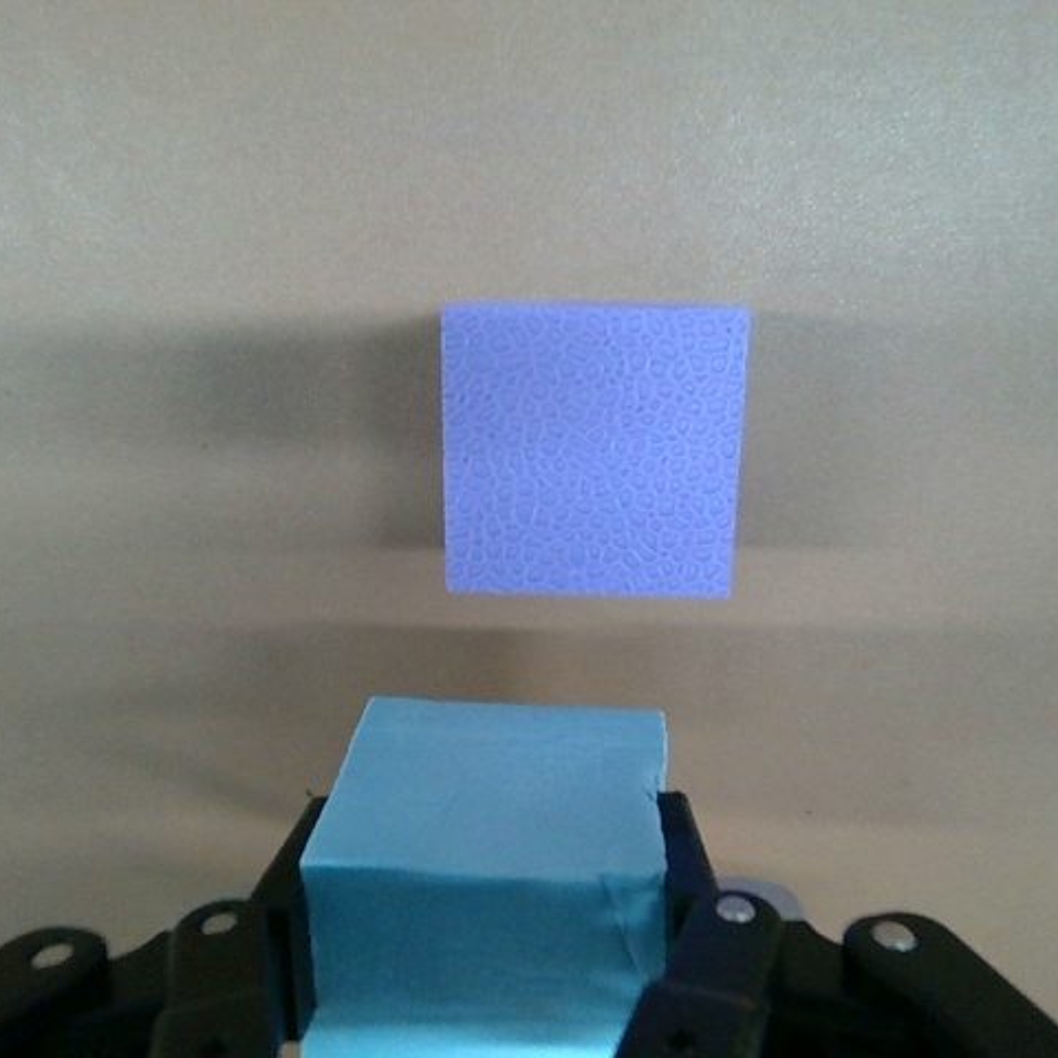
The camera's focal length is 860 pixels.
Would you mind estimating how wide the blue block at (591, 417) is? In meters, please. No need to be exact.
0.06 m
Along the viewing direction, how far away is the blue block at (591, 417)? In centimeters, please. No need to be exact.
17 cm
